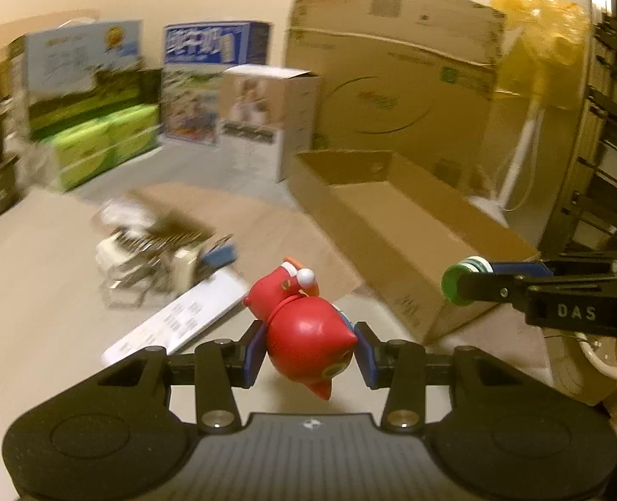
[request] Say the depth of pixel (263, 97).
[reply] 454 millimetres
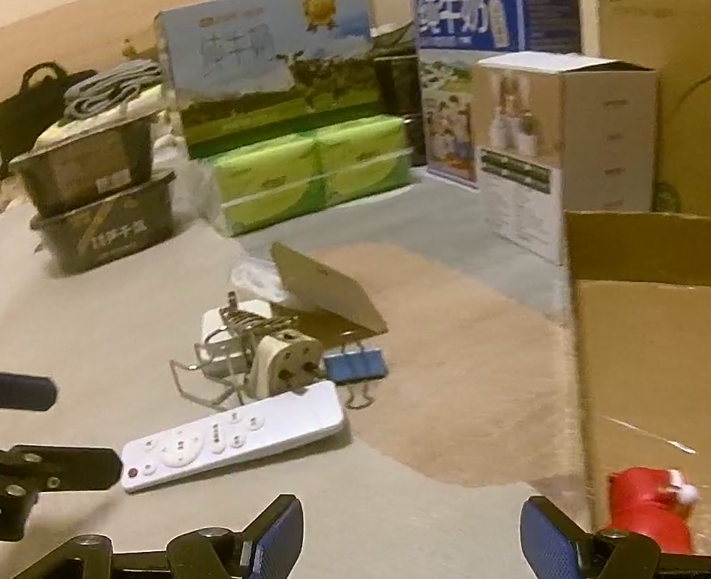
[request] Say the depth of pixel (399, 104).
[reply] 805 millimetres
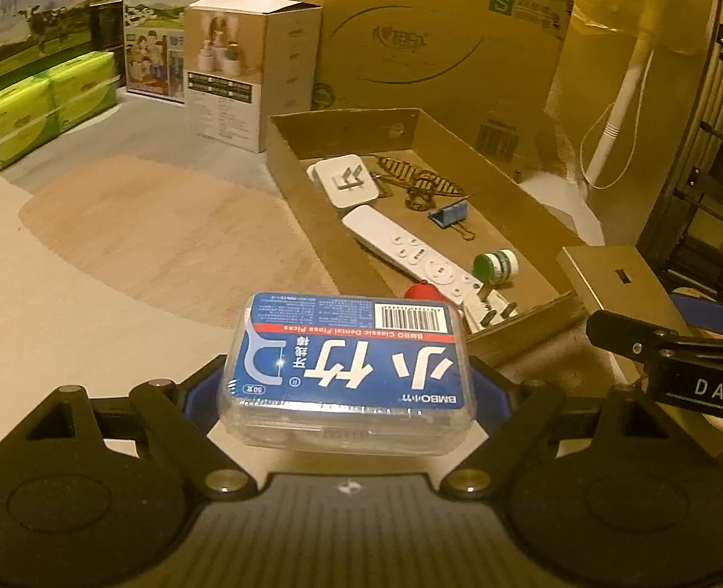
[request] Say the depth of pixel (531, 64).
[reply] 423 millimetres
